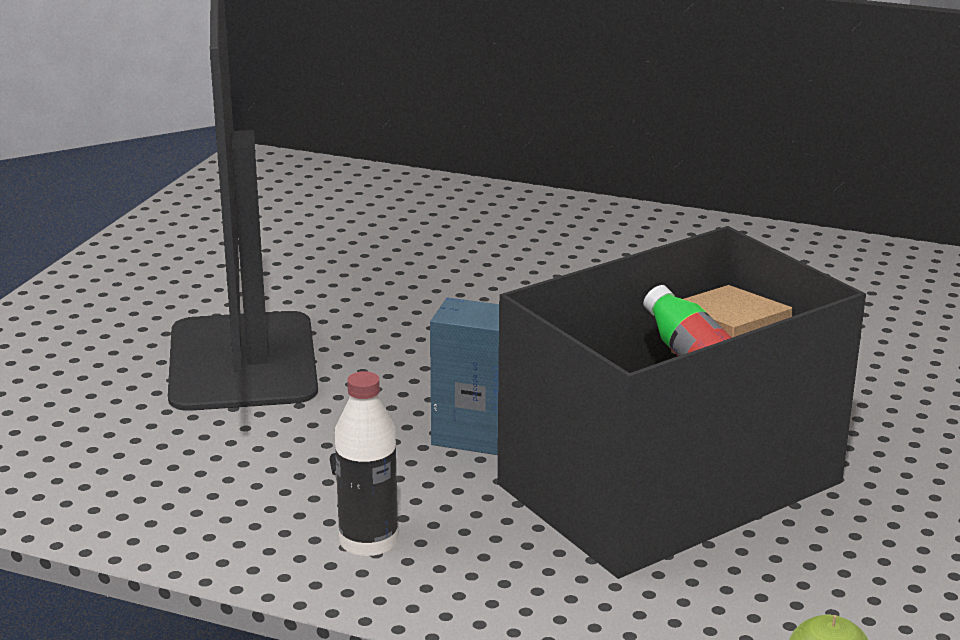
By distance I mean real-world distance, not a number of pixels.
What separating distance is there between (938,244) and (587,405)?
3.018 feet

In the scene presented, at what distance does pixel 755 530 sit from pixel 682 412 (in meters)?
0.189

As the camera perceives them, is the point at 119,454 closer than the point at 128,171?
Yes

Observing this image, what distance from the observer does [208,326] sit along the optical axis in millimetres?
1954

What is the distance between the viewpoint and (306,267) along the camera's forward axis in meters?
2.131

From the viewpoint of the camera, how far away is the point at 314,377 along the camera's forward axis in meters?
1.841

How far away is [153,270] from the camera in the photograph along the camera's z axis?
2.120m

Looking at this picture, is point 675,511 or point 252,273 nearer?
point 675,511

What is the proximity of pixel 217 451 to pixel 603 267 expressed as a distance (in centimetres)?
46.2

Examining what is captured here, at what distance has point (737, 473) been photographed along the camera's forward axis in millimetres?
1557

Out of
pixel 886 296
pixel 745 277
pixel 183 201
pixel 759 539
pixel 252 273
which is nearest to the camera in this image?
pixel 759 539

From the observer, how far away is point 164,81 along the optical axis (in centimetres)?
439.2

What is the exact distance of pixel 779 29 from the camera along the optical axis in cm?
216.1

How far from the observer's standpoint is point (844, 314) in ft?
5.112

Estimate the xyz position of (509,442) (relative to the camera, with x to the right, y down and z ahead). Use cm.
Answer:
(3.0, 12.4, 161.7)

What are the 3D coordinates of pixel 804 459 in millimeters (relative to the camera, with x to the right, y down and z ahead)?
(328, 141, 1611)

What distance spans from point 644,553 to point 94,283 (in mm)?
909
